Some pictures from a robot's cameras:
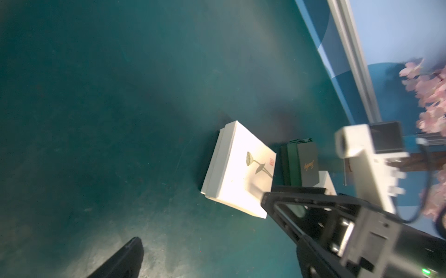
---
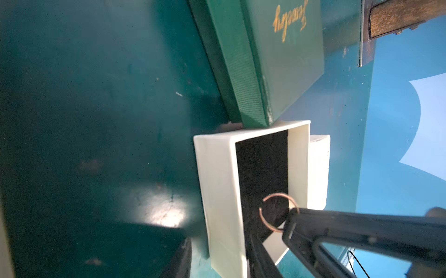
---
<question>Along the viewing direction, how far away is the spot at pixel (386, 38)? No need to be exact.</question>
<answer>The spot at pixel (386, 38) sits about 42 centimetres away.</answer>
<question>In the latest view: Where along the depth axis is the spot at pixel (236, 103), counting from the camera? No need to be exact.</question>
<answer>Approximately 9 centimetres.</answer>
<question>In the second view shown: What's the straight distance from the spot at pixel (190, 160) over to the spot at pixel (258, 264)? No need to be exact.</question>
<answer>About 6 centimetres.</answer>
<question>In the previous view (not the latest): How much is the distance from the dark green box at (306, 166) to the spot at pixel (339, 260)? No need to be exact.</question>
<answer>My estimate is 18 centimetres.</answer>
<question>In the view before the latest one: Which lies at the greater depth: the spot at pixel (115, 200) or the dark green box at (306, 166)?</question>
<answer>The farther one is the dark green box at (306, 166).</answer>
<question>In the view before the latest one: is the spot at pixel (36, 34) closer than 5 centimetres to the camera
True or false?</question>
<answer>false</answer>
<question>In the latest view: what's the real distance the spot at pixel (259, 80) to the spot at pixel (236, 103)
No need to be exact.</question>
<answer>Straight line: 2 centimetres.</answer>
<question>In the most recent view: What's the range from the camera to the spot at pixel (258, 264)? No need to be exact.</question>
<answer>Roughly 7 centimetres from the viewpoint.</answer>
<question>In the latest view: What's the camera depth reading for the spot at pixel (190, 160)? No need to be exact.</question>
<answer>It's 9 centimetres away.</answer>
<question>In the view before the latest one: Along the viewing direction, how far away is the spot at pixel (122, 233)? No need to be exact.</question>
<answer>That's 13 centimetres.</answer>
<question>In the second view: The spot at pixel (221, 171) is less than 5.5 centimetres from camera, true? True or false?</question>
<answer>false</answer>
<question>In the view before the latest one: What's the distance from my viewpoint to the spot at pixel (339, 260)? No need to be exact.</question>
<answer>I'd estimate 12 centimetres.</answer>
